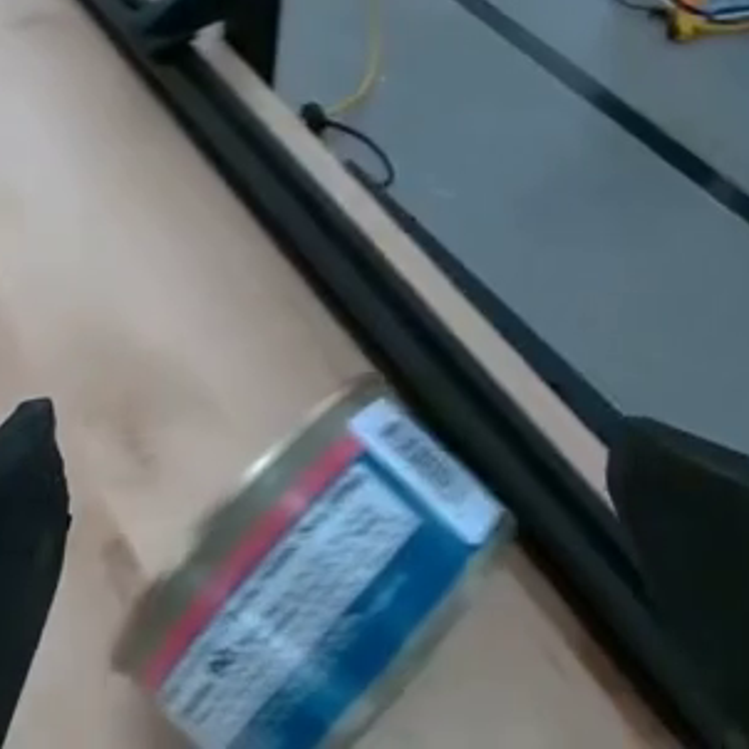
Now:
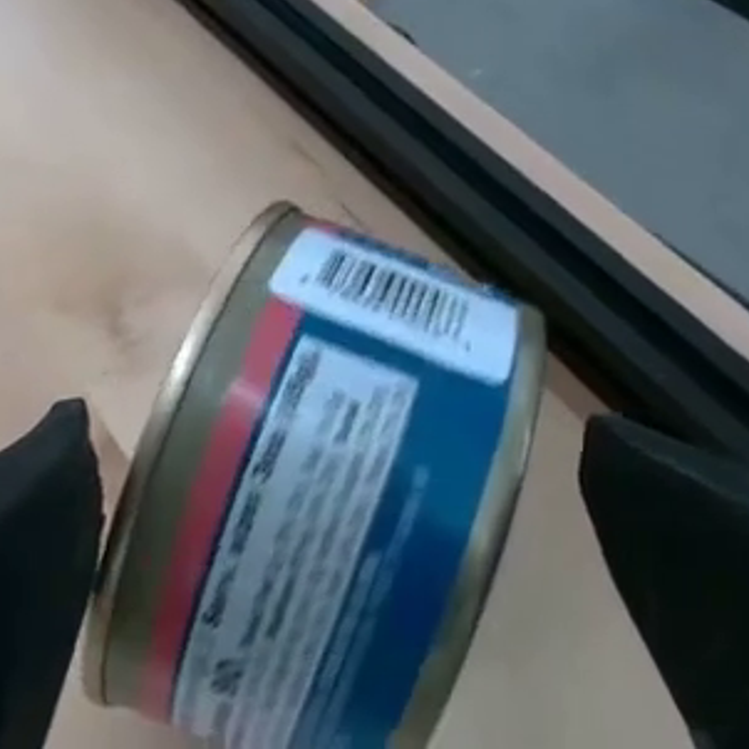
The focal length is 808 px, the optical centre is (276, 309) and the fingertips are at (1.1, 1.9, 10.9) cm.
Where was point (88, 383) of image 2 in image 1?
[104, 487]
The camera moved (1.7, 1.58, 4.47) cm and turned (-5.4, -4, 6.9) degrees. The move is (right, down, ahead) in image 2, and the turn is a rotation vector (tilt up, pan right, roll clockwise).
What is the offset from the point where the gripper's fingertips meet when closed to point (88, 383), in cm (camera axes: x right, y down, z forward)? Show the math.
In image 1: (104, 487)
Lens distortion: small
Corrected for the turn = (104, 487) rotated by (5.4, 4, -6.9) degrees = (182, 423)
Parallax in x = 182 - 88 = 94 px
Pixels from centre = 182 - 276 = -94 px
Depth = (focal length * move right - pixels from centre * move ahead) / parallax = (808 * 1.7 - (-94) * 4.47) / 94 = (1373.6 - (-420.18)) / 94 = 1793.78 / 94 = 19.1 cm
Right of the camera = (x - centre x) * depth / focal length = (88 - 276) * 19.1 / 808 = -4.4 cm
Down from the camera = (y - centre y) * depth / focal length = (383 - 309) * 19.1 / 808 = 1.7 cm
From the fingertips = (right, down, depth) - fingertips = (-4.4, 1.7, 19.1) - (1.1, 1.9, 10.9) = (-5.5, -0.2, 8.2) cm
If I closed now, would that point be between the fingertips? no
